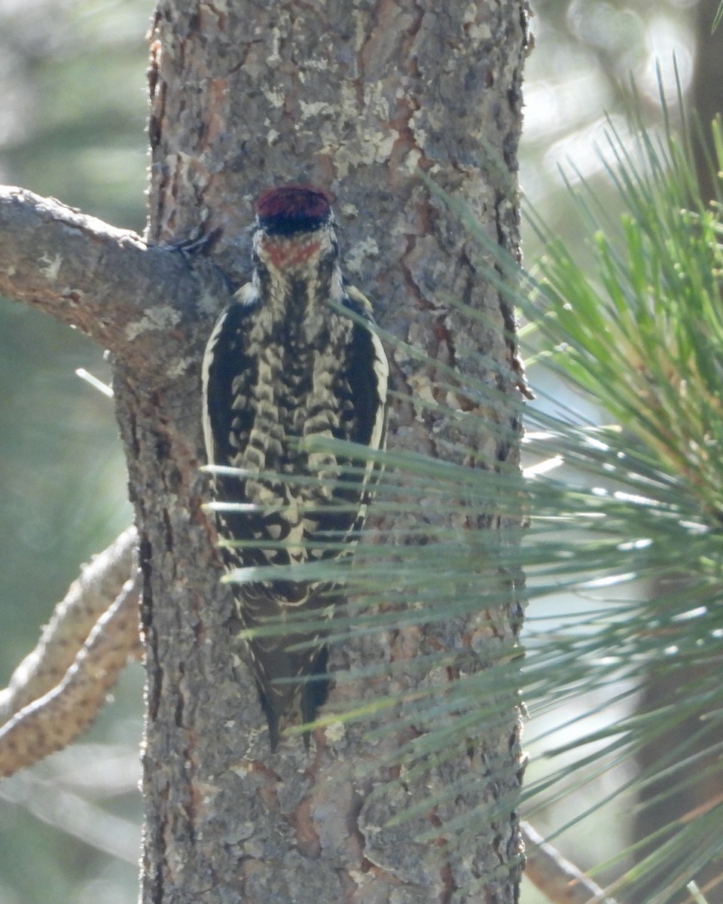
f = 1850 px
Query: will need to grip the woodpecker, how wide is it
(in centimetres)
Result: 6.1 centimeters
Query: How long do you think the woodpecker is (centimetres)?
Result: 19.5 centimeters
